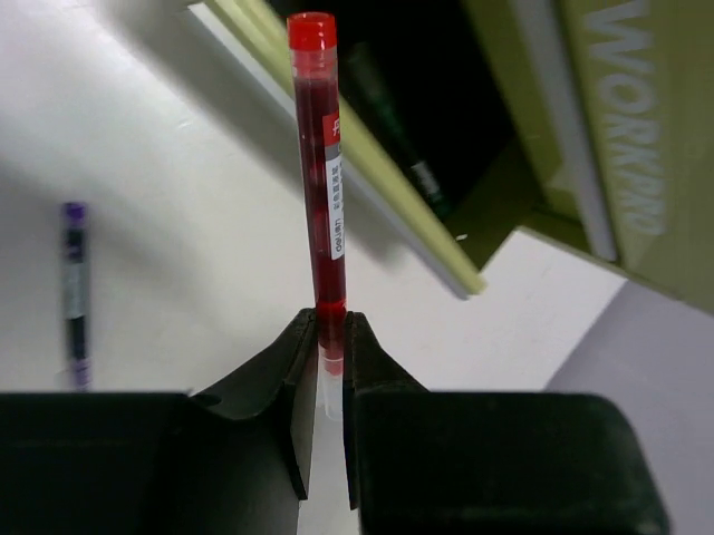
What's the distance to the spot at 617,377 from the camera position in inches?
28 inches
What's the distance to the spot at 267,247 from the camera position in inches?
11 inches
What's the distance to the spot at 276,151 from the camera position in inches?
10 inches
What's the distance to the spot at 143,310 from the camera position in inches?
10 inches
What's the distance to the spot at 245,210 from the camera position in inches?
10 inches
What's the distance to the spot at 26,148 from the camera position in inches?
7 inches
